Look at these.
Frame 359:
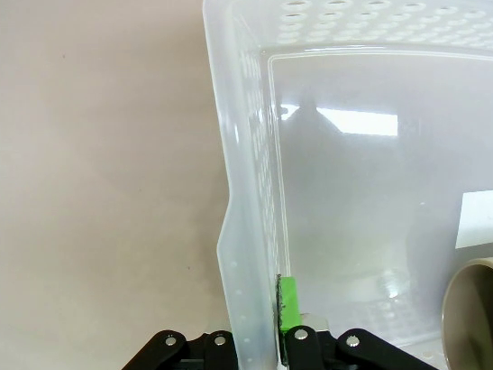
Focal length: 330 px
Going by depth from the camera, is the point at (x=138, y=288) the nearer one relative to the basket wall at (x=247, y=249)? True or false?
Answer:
False
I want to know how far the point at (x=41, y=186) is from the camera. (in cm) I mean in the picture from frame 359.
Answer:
18.3 cm
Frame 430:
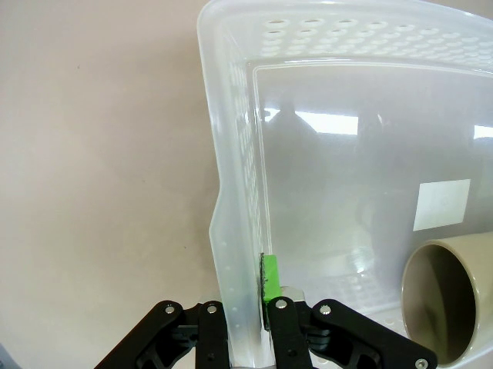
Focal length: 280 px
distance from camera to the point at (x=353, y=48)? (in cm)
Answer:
11.8 cm
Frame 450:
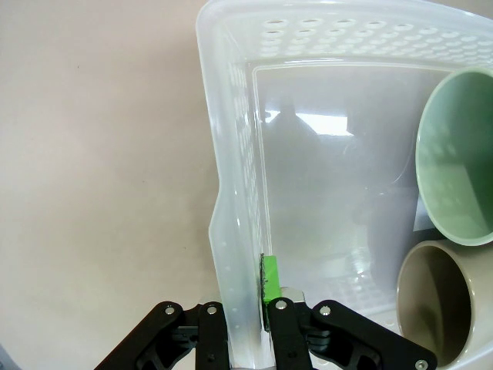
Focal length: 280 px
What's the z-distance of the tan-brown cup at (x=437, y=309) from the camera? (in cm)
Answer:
15.4 cm
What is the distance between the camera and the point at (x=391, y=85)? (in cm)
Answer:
14.1 cm
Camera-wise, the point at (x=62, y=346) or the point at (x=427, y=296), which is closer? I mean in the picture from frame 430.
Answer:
The point at (x=427, y=296)
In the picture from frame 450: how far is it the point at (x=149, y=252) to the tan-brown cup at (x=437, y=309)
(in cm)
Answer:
21.3 cm
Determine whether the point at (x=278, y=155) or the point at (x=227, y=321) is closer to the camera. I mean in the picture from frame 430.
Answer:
The point at (x=227, y=321)
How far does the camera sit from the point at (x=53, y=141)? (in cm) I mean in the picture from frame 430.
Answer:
16.8 cm
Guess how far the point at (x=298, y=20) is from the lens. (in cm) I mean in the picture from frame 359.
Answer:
10.4 cm
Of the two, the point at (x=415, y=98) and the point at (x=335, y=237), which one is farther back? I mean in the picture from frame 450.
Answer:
The point at (x=335, y=237)
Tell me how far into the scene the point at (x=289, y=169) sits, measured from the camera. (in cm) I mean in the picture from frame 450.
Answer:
16.2 cm
